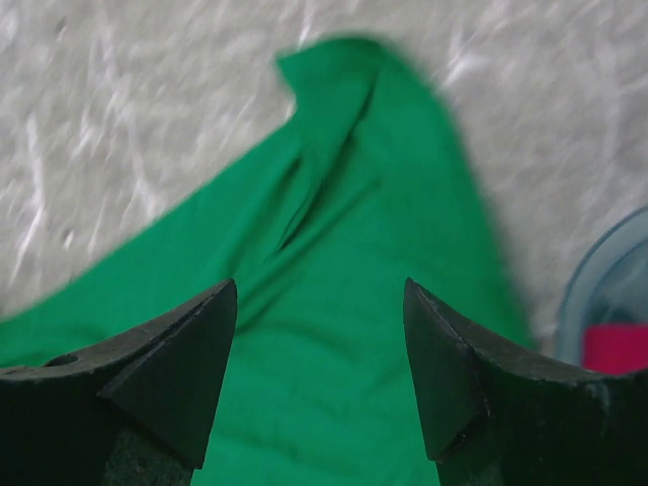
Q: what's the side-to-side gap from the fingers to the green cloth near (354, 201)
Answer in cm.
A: Should be 2.1 centimeters right.
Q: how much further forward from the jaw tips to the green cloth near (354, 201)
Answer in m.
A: Looks like 0.128 meters.
